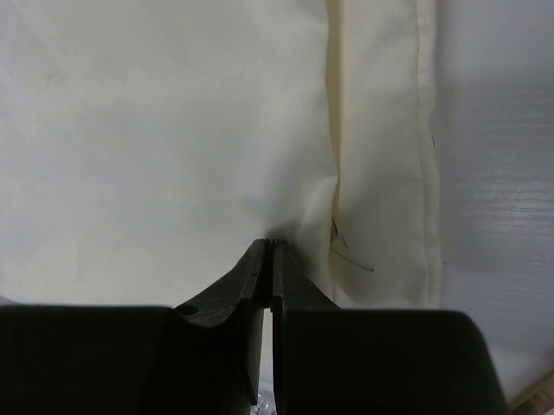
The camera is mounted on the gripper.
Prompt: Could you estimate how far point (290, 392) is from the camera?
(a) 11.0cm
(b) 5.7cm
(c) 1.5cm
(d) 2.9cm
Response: d

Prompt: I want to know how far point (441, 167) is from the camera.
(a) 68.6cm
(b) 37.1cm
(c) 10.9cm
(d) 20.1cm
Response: c

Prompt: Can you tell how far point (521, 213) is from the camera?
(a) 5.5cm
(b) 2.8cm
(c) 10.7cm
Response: c

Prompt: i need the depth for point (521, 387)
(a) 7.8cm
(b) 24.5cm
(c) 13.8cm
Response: c

